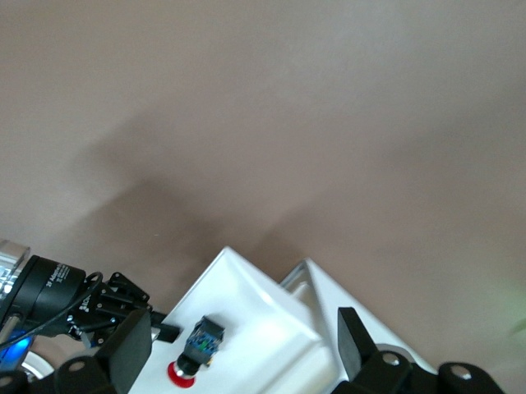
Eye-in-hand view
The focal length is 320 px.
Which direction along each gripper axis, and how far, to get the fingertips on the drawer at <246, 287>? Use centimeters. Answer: left 1.0, down 8.2 and forward 23.5
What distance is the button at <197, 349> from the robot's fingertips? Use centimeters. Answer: 27.5
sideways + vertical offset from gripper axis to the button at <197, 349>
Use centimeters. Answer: left 7.1 and down 15.5
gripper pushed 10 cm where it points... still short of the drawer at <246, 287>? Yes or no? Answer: yes
